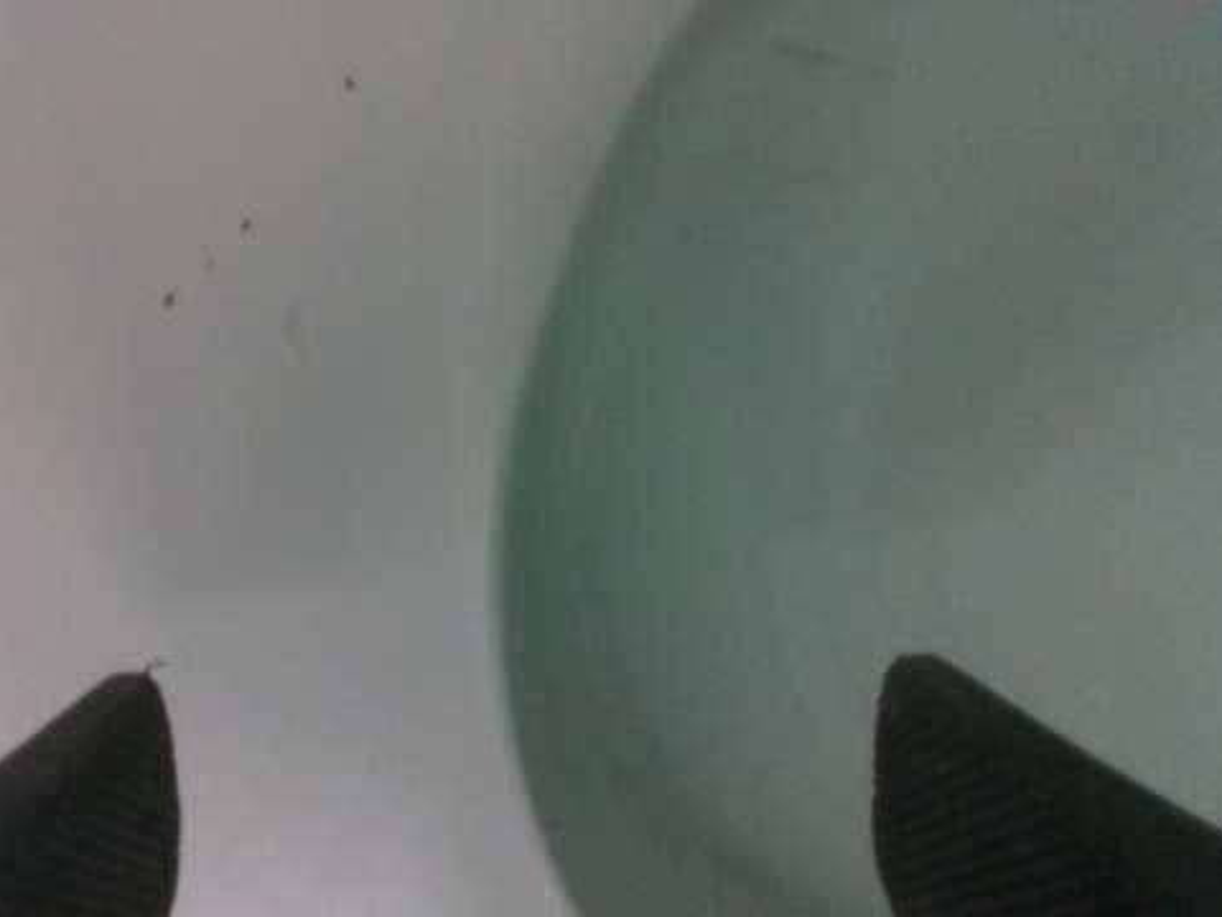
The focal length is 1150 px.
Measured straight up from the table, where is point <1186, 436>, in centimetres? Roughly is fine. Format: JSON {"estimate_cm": 0}
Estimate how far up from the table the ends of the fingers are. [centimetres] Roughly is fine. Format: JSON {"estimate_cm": 3}
